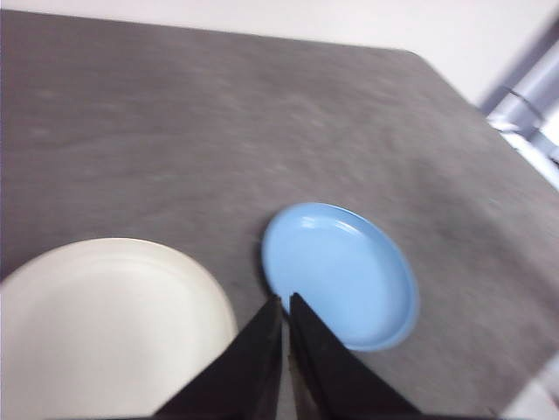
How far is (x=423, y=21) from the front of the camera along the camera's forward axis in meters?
1.066

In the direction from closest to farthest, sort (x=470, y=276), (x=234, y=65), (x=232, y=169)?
(x=232, y=169)
(x=470, y=276)
(x=234, y=65)

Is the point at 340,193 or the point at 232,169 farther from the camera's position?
the point at 340,193

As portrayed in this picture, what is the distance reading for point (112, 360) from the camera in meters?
0.339

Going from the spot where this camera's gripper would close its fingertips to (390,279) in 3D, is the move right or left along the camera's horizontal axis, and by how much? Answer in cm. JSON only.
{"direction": "right", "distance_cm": 13.3}

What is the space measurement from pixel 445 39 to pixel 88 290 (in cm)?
117.3

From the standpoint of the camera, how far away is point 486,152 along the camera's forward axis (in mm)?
901

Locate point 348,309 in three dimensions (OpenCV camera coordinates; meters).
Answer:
(0.073, 0.115, 0.460)

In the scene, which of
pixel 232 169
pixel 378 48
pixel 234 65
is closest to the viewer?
pixel 232 169

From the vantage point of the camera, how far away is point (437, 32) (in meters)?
1.123

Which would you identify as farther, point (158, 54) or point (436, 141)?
point (436, 141)

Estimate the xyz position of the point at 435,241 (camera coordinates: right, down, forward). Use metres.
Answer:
(0.232, 0.049, 0.619)

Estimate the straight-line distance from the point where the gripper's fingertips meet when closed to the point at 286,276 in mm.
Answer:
338

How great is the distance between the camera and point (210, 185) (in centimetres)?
51.7

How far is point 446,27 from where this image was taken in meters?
1.126

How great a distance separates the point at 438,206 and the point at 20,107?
24.83 inches

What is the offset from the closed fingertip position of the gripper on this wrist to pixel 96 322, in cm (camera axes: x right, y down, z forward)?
(-17.0, 7.0, 23.2)

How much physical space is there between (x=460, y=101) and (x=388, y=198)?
56.2 cm

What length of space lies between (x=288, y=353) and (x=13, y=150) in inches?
14.59

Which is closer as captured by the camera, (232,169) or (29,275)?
(29,275)

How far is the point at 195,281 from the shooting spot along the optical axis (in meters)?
0.413

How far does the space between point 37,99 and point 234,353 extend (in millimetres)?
541

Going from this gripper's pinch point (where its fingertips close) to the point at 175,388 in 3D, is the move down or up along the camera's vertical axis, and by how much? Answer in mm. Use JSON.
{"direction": "down", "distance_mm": 123}

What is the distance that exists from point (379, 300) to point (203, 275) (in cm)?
21.7

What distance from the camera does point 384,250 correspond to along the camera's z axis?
53.1 centimetres

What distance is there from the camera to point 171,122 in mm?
567

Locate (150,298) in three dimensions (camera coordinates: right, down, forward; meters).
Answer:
(-0.132, 0.086, 0.388)
